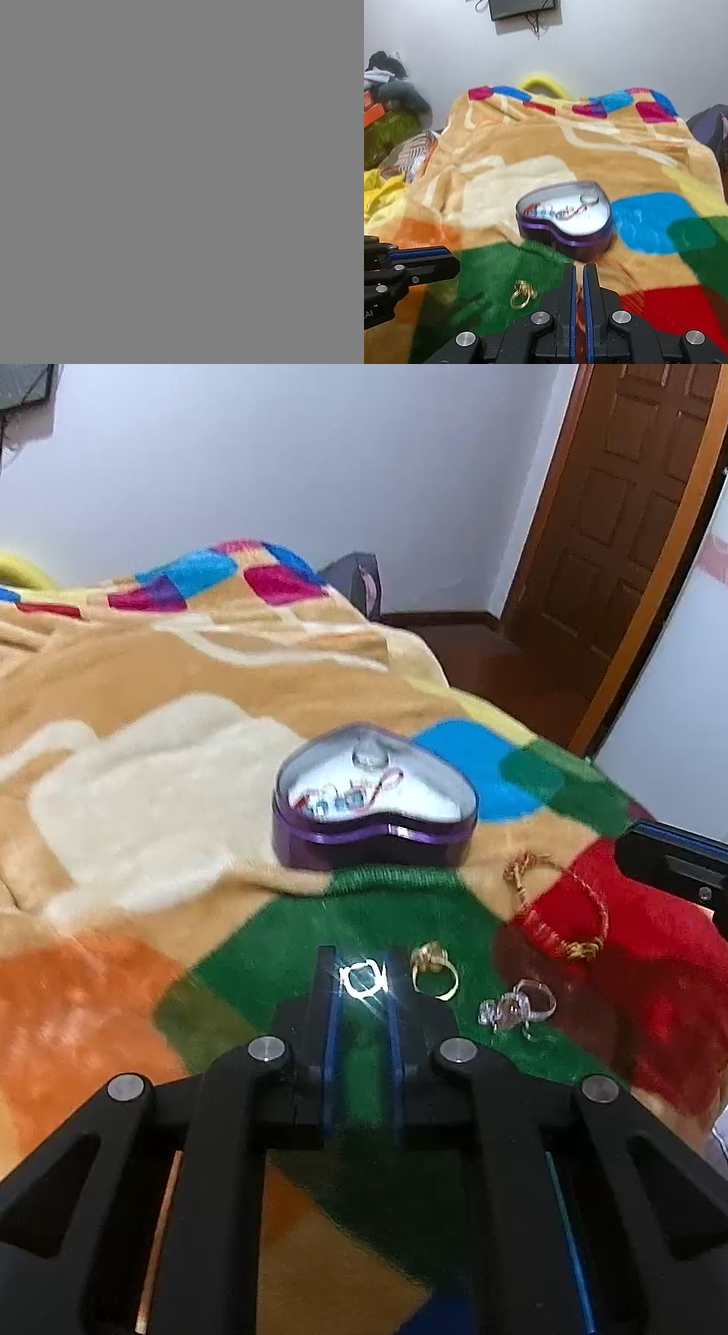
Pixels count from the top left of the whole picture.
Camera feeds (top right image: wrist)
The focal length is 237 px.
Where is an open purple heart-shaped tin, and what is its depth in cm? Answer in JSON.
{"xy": [577, 247], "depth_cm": 20.7}
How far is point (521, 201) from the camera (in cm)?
25.1
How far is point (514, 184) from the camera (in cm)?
34.1
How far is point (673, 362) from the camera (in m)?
0.061
